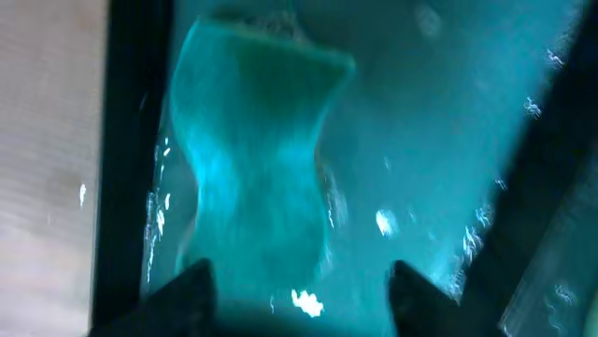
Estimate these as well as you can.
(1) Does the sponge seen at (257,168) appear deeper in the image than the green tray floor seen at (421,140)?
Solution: nope
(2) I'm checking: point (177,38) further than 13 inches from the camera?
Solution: nope
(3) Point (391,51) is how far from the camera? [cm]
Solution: Somewhere near 13.7 centimeters.
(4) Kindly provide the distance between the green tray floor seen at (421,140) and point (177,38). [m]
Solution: It comes to 0.124 meters.
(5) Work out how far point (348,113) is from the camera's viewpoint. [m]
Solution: 0.145 meters.
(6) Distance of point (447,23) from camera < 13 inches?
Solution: yep
